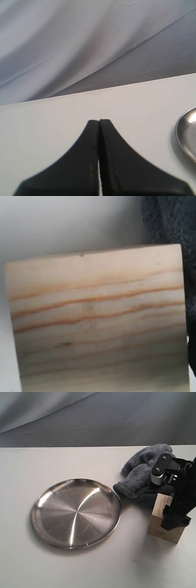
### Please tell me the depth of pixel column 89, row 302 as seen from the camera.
10.3 cm.

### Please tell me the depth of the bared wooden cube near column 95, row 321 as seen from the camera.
10.5 cm.

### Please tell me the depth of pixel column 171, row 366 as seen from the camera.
11.2 cm.

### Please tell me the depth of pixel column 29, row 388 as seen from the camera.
10.8 cm.

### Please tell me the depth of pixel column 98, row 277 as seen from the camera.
10.2 cm.

